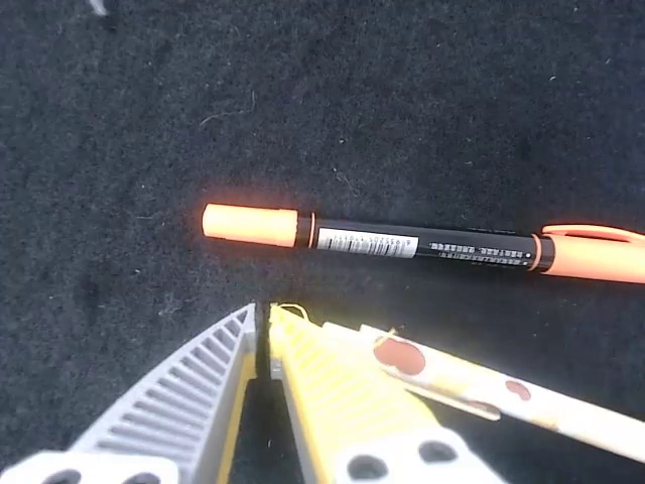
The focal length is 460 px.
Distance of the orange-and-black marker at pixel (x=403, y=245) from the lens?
14.8 centimetres.
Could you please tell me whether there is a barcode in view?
Yes, there is a barcode in view.
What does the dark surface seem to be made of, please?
It seems to be made of a soft, felt-like fabric.
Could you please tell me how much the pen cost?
I'm sorry, but the photo doesn't show what the pen cost.
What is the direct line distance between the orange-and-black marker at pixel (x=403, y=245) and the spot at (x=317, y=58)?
7.6 centimetres.
